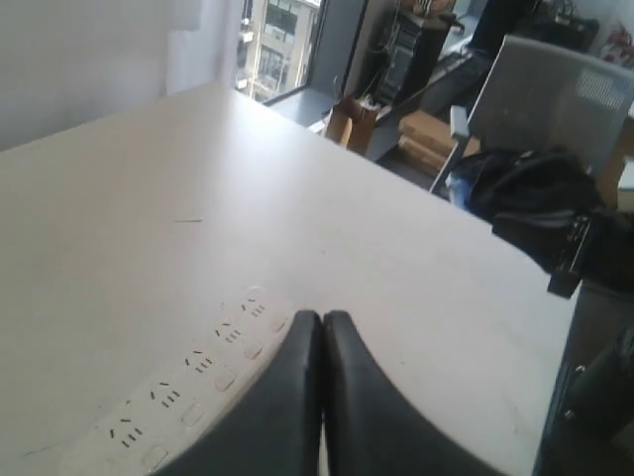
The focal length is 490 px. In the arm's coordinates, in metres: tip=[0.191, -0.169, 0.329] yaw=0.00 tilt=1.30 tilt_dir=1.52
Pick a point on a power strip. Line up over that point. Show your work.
Power strip: at (179, 404)
Spot straight below the gripper: below the picture
Error right in the picture ≈ -0.062 m
Error up in the picture ≈ 0.162 m
Picture right, in the arm's axes = (cos(yaw), sin(yaw)) = (cos(0.00), sin(0.00)) = (1.000, 0.000)
Picture up, in the arm's axes = (-sin(yaw), cos(yaw)) = (0.000, 1.000)
Move = error right · picture right + error up · picture up = -0.062 · (1.000, 0.000) + 0.162 · (0.000, 1.000) = (-0.062, 0.162) m
New position = tip + move = (0.191, -0.169) + (-0.062, 0.162) = (0.129, -0.007) m
Length of the move = √((-0.062)² + 0.162²) = 0.173 m
Lined up before the move (within 0.02 m)? 0.173 ≥ 0.02, so no
